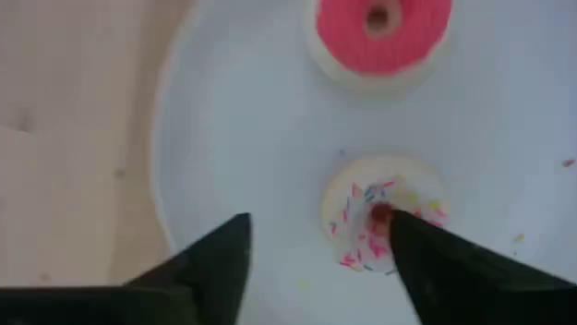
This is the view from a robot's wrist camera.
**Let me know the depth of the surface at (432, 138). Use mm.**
125 mm

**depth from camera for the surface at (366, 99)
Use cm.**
12.6 cm

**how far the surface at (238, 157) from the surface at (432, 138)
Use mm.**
85 mm

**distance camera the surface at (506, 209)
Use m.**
0.132 m

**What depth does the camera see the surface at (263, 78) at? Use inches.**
5.0 in

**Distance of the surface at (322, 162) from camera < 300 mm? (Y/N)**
Y

